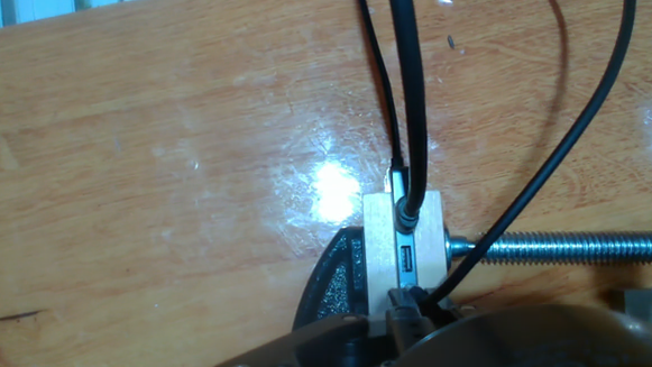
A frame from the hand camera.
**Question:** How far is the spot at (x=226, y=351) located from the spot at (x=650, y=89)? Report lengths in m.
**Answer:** approximately 0.267 metres

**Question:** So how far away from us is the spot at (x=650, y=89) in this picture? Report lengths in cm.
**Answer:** approximately 27.3 centimetres

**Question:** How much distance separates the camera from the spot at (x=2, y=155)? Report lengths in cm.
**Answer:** approximately 28.9 centimetres

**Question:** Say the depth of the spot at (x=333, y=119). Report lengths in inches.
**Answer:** approximately 11.1 inches

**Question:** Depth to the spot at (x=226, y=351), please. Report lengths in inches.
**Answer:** approximately 10.6 inches

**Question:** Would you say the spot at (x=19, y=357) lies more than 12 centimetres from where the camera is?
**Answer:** yes

